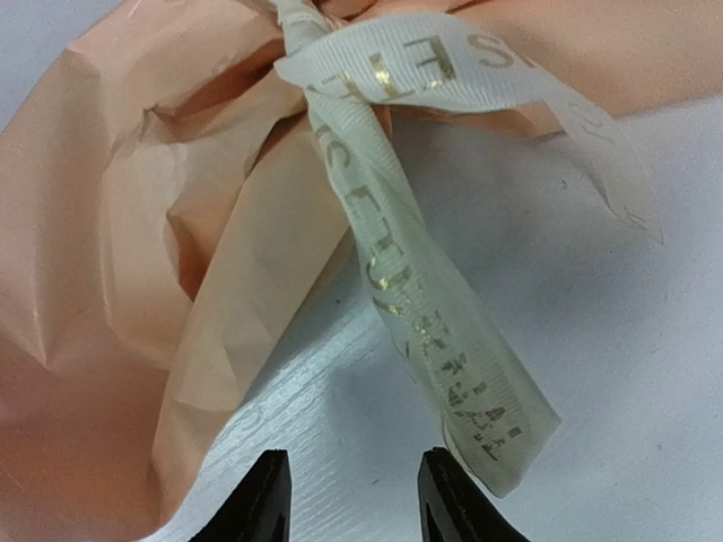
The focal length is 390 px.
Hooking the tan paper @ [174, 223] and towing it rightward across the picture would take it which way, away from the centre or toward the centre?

Toward the centre

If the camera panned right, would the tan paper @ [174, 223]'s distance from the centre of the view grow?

Yes

